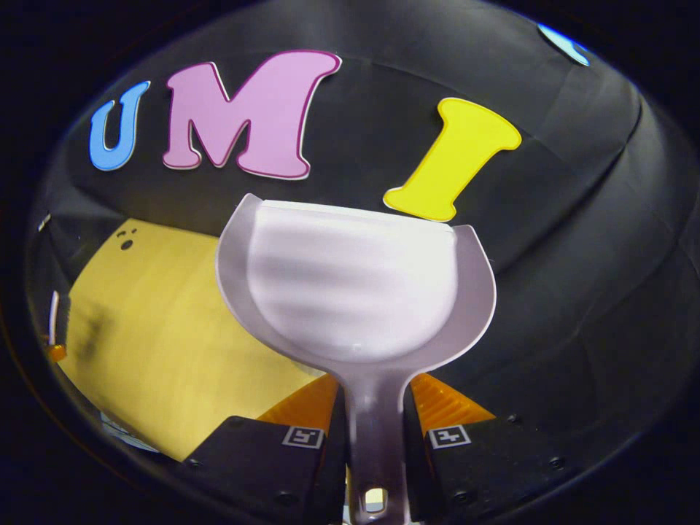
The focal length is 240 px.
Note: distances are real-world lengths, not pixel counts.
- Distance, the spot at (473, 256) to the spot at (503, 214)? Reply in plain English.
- The spot at (473, 256) and the spot at (503, 214) are 24 cm apart.
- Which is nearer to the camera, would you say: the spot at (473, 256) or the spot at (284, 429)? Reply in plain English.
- In the comparison between the spot at (473, 256) and the spot at (284, 429), the closer to the camera is the spot at (284, 429).
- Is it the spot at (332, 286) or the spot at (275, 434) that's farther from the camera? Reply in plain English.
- Between the spot at (332, 286) and the spot at (275, 434), the object deeper in the scene is the spot at (332, 286).
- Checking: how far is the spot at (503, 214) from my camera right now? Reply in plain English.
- The spot at (503, 214) has a depth from the camera of 33 cm.
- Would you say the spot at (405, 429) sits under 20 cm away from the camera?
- yes
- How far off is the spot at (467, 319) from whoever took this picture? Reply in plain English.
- Along the camera's viewing axis, the spot at (467, 319) is 15 cm out.
